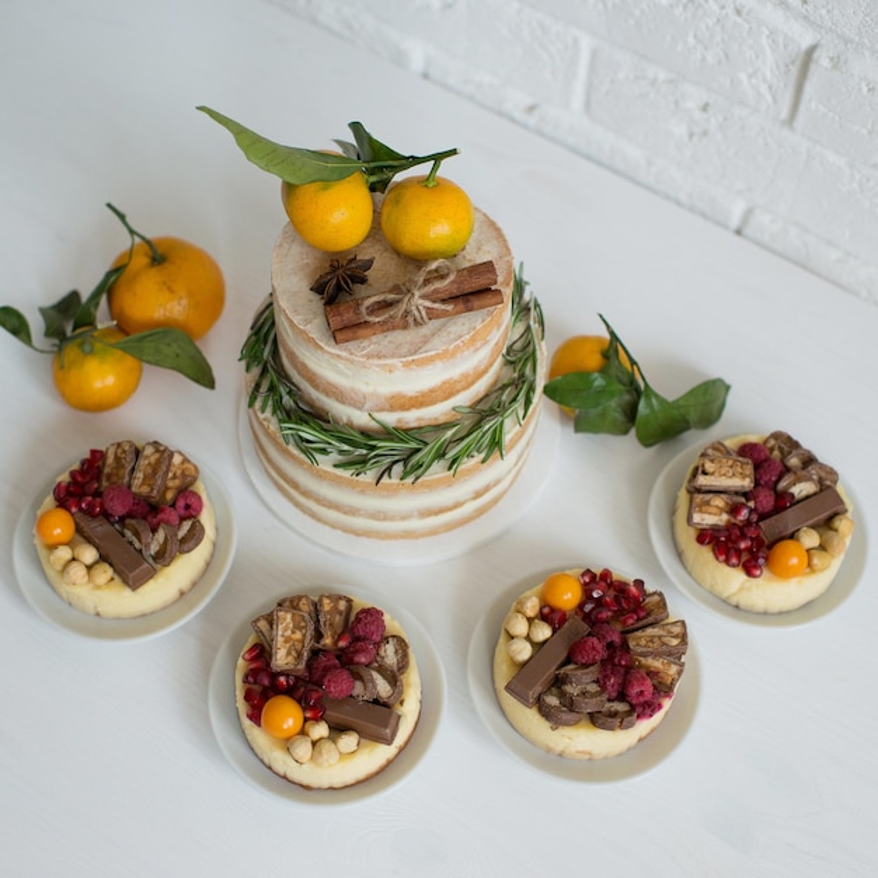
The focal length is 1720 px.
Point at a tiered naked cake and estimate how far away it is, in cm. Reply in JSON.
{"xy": [396, 382], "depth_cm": 87.2}
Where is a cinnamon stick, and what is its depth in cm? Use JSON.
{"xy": [434, 295], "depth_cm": 86.8}
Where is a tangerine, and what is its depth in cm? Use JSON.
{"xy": [167, 288], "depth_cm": 101.0}
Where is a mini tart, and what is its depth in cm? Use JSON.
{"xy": [585, 728], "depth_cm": 87.9}
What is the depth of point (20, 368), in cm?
103.4
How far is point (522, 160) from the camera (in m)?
1.146
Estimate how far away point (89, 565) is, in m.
0.919
